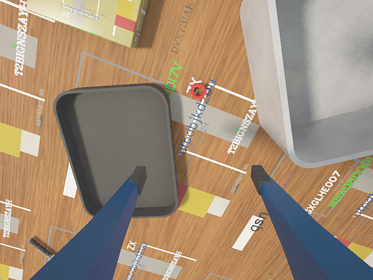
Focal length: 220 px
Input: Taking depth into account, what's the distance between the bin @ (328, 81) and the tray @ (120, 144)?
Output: 25cm
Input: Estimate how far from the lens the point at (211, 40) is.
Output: 23cm
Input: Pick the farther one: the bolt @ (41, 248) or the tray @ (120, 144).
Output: The bolt
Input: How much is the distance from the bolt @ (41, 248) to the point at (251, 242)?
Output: 33cm
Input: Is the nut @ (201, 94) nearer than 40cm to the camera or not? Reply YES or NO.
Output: YES
